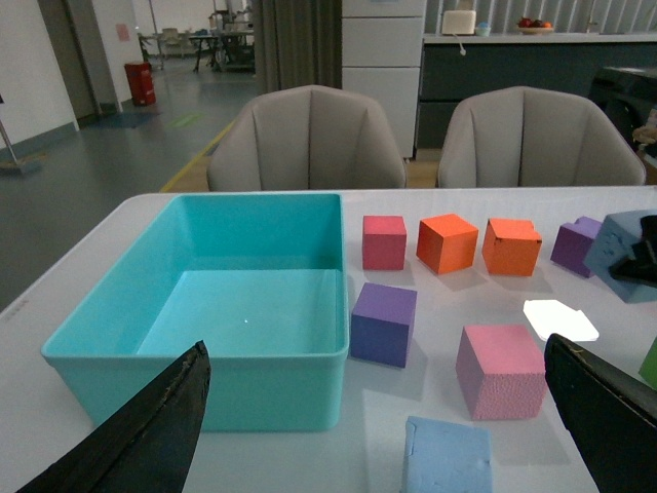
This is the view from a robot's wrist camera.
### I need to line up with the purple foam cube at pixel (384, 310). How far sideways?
0.047 metres right or so.

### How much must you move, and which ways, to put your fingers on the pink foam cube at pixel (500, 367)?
Move the gripper 0.136 metres right, 0.185 metres down and 0.170 metres forward.

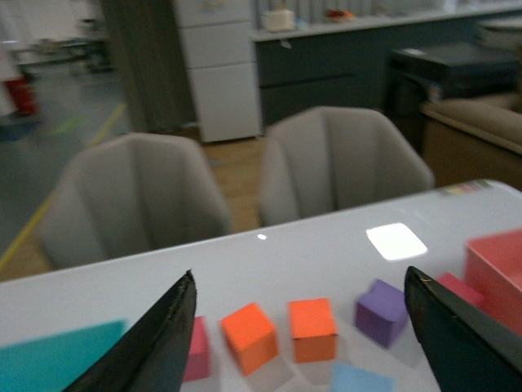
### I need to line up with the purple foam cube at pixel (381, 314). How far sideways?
0.154 metres right or so.

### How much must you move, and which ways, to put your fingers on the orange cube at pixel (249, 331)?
Move the gripper 0.024 metres left, 0.296 metres down and 0.209 metres forward.

